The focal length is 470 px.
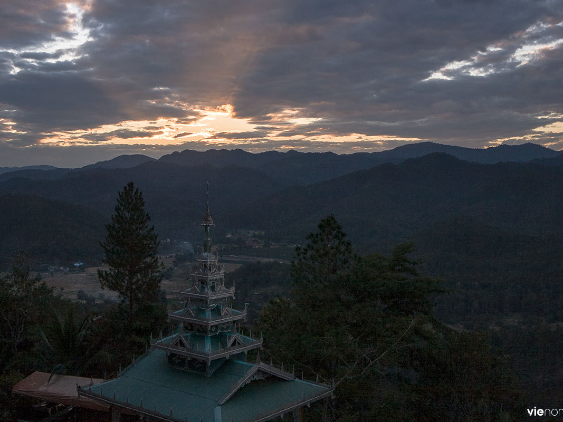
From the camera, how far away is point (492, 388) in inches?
818

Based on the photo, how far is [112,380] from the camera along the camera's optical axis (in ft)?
50.9

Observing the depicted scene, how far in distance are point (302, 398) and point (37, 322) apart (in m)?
20.3

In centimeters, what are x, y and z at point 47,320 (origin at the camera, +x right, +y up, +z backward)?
(-1452, -682, -2935)

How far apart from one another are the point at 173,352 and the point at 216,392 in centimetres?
207

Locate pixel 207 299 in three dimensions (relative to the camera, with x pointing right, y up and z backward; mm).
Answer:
(-2337, -2785, -14859)

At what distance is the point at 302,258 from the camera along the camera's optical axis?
90.3 ft

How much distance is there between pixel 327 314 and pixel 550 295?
71307 millimetres

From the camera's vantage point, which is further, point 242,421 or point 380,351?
point 380,351

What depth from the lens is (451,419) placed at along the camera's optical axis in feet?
69.3

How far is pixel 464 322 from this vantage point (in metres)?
72.4

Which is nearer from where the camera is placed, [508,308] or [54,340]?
[54,340]

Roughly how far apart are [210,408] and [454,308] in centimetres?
7250

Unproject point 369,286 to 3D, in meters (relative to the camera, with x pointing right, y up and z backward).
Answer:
(4.42, -3.80, -23.85)

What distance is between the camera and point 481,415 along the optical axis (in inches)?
829

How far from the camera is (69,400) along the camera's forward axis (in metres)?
17.5

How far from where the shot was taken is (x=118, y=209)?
27.7 meters

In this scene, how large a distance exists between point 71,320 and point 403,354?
1616cm

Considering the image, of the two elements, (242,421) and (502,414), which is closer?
(242,421)

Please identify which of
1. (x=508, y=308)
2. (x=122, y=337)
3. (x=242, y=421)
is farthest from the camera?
(x=508, y=308)

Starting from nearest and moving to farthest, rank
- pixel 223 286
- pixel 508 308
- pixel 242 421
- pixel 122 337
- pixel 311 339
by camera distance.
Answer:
1. pixel 242 421
2. pixel 223 286
3. pixel 311 339
4. pixel 122 337
5. pixel 508 308

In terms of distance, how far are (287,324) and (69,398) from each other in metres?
10.7

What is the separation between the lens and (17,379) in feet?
66.9
